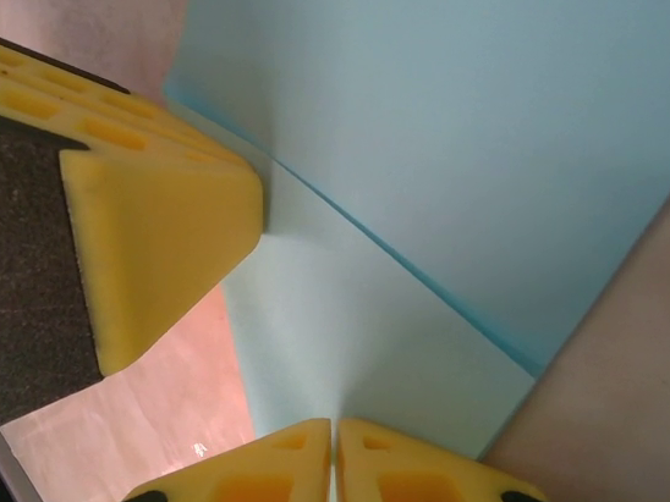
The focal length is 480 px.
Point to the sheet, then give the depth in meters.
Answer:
(456, 120), 0.070 meters

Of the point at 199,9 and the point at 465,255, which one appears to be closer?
the point at 465,255

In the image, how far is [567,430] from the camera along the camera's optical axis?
66mm

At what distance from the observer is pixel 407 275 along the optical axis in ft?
0.260

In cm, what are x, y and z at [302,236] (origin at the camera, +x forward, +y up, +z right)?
(9.3, 0.3, -0.6)

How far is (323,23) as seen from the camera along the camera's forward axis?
8.2cm

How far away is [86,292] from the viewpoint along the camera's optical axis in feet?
0.207

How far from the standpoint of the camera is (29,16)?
16.0 centimetres

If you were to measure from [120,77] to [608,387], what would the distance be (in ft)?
0.429

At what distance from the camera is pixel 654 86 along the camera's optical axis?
0.054 metres

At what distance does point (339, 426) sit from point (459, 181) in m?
0.048

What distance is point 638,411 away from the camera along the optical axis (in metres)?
0.060

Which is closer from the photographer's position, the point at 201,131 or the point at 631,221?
the point at 631,221

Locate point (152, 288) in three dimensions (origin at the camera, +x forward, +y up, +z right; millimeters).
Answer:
(73, -6, -28)

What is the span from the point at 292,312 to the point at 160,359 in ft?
0.197

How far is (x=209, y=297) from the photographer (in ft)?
0.383

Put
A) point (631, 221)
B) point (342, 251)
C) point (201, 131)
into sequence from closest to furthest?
point (631, 221), point (342, 251), point (201, 131)
